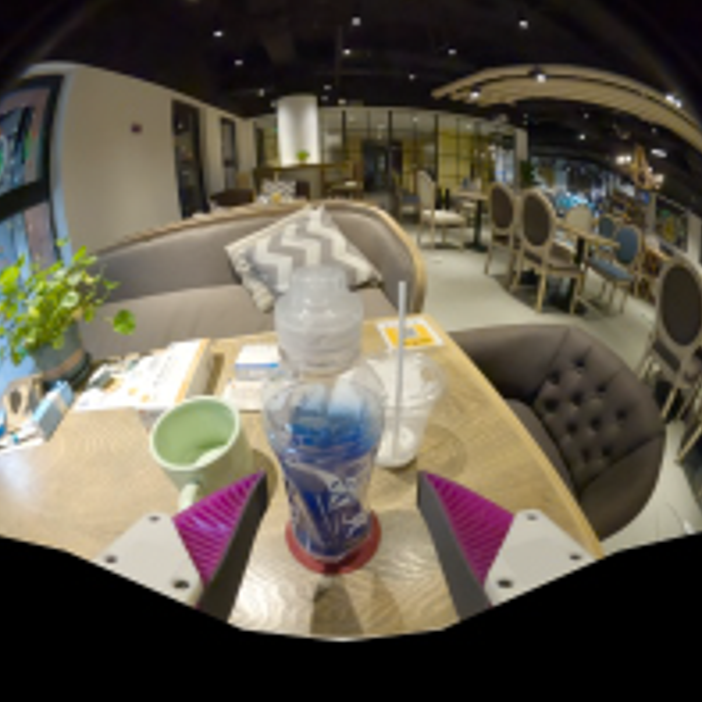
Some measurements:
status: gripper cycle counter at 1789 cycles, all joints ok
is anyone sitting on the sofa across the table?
no, the sofa has nobody on it.
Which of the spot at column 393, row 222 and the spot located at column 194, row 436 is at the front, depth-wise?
spot located at column 194, row 436
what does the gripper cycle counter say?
1789 cycles
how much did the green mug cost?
i can't tell the mug's price from a photo.
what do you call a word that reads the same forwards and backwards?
it's called a palindrome, like 'level'.
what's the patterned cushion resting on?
the grey sofa
